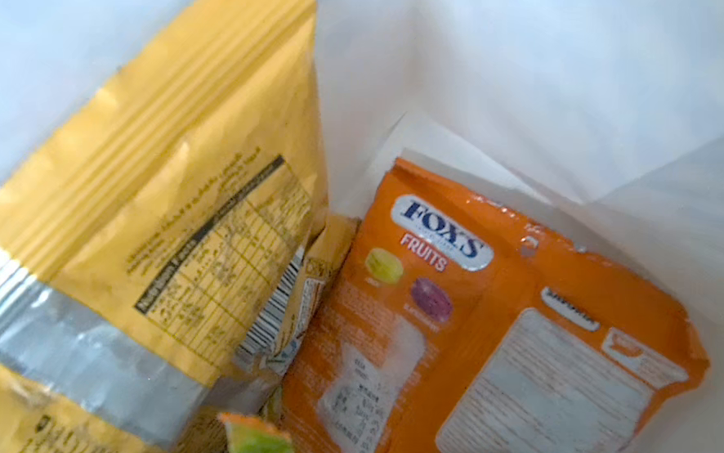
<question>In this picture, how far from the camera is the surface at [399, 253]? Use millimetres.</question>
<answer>218 mm</answer>
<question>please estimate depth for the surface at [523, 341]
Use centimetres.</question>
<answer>21.0 cm</answer>
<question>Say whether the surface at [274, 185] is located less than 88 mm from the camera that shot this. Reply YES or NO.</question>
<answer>NO</answer>
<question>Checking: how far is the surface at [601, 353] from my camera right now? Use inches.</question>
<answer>8.2 in</answer>
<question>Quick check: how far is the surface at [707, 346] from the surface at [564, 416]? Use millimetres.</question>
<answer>55 mm</answer>
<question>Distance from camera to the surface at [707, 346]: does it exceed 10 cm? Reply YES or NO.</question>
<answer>YES</answer>
